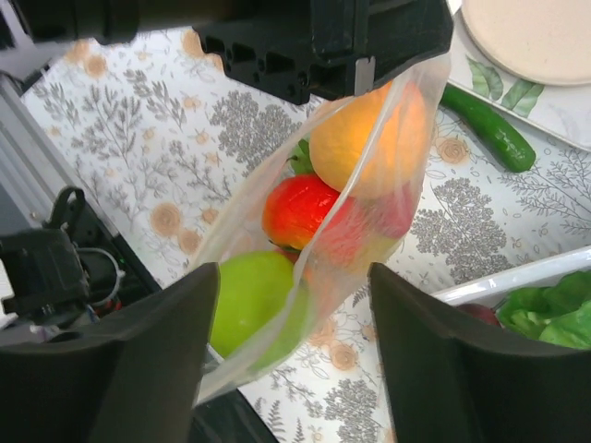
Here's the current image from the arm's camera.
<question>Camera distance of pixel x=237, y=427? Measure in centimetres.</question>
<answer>approx. 40.3 cm</answer>
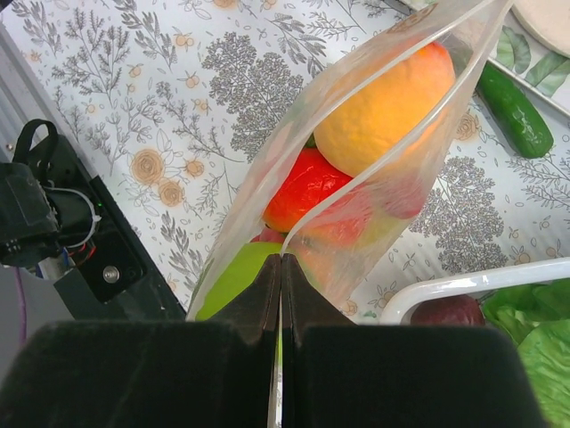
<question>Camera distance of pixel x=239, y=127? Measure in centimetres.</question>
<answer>approx. 37.1 cm</answer>
